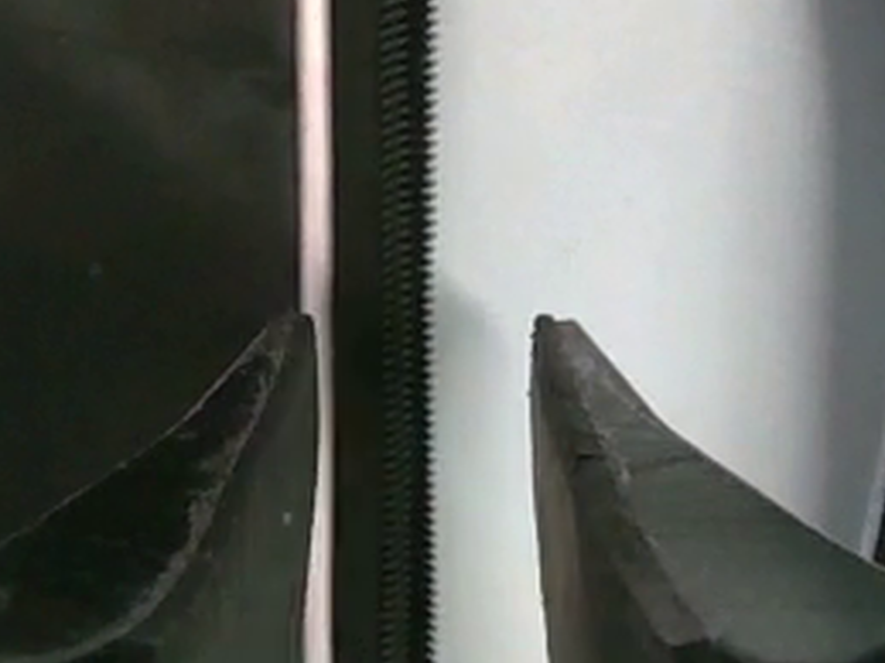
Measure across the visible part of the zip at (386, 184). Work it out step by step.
Actual span: about 1.1 cm
Opposite edges: (336, 184), (428, 184)
Span in pixels = 428 - 336 = 92 px
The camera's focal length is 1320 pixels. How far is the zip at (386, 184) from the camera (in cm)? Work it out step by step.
Depth = focal length * actual span / span in pixels = 1320 * 1.1 / 92 = 15.8 cm
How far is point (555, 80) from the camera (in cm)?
16.5
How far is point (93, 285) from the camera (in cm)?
15.9
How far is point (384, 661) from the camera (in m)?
0.167
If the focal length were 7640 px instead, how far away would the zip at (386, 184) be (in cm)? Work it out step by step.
Depth = focal length * actual span / span in pixels = 7640 * 1.1 / 92 = 91.3 cm
